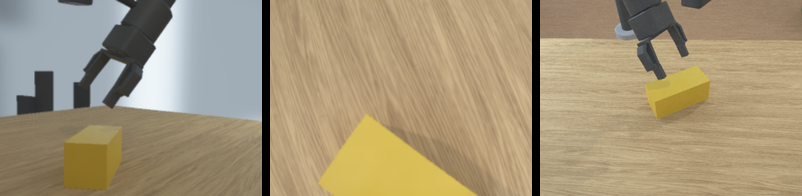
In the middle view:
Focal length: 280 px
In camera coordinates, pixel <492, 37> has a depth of 26.6 centimetres.
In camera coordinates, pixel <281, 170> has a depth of 25.0 centimetres.
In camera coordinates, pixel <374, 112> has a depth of 25.6 centimetres.
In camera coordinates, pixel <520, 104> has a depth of 25.3 centimetres.
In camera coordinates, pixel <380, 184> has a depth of 18.3 centimetres.
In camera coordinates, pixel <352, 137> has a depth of 18.9 centimetres.
